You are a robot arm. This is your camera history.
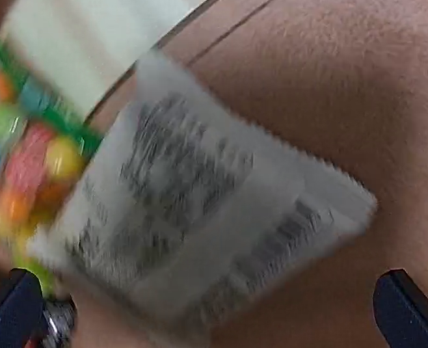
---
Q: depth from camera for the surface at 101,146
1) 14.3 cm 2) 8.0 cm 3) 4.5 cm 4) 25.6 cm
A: 1)
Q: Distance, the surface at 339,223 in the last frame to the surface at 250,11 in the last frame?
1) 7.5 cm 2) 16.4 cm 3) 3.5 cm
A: 1)
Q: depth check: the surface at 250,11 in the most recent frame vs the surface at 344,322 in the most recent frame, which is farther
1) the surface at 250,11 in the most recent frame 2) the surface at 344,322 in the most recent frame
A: 2)
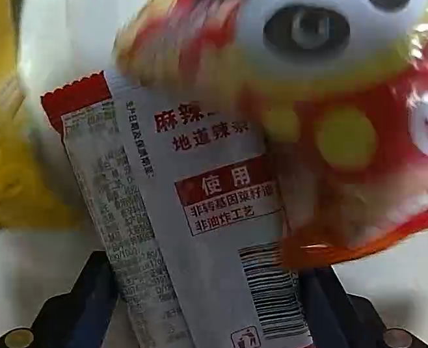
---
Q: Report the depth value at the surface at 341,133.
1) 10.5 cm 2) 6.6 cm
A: 2)
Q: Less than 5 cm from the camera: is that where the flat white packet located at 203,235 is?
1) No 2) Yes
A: 1)
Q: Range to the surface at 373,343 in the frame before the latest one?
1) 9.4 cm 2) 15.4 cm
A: 2)
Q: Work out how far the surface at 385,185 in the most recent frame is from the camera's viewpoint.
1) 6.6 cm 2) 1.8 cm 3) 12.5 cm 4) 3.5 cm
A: 1)
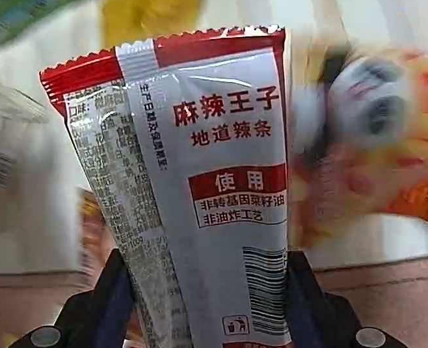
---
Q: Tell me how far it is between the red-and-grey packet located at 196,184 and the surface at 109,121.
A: 2.5 cm
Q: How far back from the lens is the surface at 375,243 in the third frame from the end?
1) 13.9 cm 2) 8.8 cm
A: 1)
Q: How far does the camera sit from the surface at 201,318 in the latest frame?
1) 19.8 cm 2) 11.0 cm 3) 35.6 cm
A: 2)
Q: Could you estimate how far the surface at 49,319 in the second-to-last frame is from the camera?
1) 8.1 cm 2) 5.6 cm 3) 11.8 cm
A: 1)
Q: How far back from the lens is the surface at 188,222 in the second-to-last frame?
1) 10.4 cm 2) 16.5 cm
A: 1)
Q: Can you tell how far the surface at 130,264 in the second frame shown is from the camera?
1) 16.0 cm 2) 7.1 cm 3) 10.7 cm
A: 3)
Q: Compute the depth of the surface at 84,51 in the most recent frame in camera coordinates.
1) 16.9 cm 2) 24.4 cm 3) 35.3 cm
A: 2)
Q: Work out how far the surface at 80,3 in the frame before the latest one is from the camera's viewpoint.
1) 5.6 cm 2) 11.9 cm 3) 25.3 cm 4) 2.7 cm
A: 2)
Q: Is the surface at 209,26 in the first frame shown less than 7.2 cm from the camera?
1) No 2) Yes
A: 1)
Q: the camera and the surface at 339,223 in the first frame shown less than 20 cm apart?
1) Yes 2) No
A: 1)
